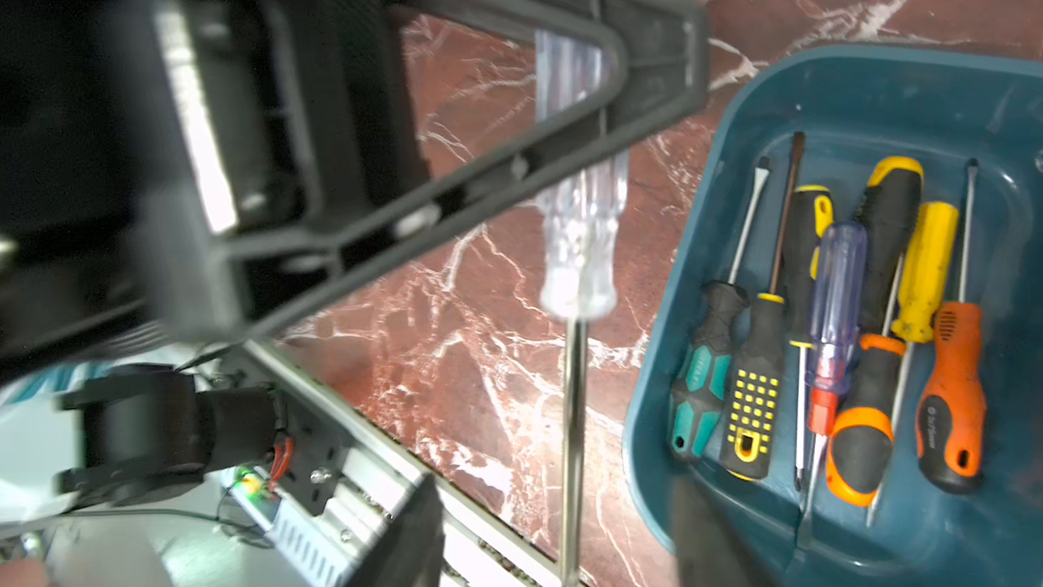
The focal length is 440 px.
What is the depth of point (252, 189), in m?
0.060
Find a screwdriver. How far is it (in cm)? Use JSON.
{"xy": [951, 406], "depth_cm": 21.0}
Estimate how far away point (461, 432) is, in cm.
34.4
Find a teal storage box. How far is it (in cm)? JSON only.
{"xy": [955, 573], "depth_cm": 20.8}
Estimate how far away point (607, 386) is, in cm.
30.4
